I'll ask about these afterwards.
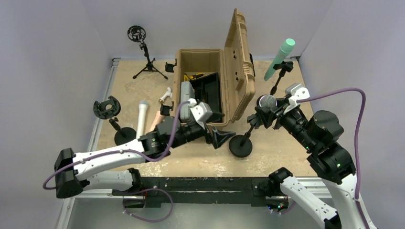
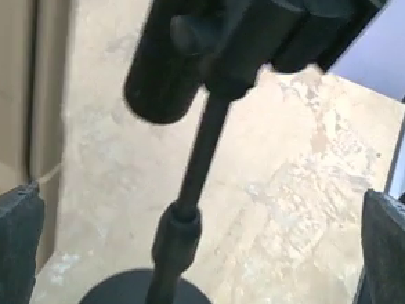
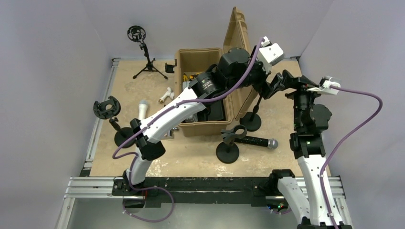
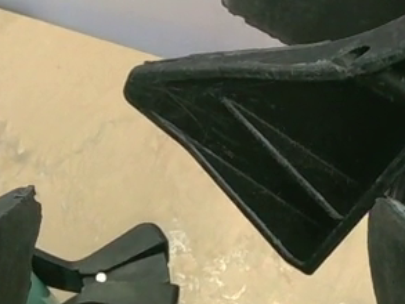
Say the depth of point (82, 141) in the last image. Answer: 66.3 cm
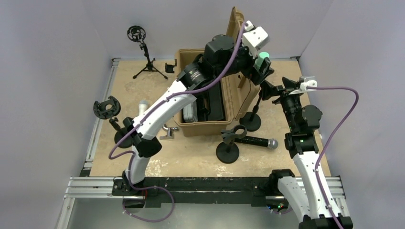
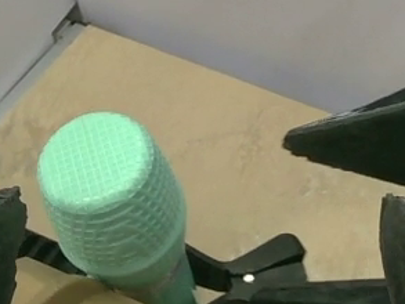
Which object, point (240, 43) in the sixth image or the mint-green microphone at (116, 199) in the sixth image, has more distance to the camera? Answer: point (240, 43) in the sixth image
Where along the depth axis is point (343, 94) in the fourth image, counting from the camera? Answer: 14.5 cm
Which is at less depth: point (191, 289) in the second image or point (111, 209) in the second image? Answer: point (191, 289) in the second image
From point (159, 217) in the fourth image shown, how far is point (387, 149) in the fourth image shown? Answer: 47.6 cm
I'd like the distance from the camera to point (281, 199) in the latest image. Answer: 65.4 cm
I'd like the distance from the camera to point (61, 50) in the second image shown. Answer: 20.0 cm
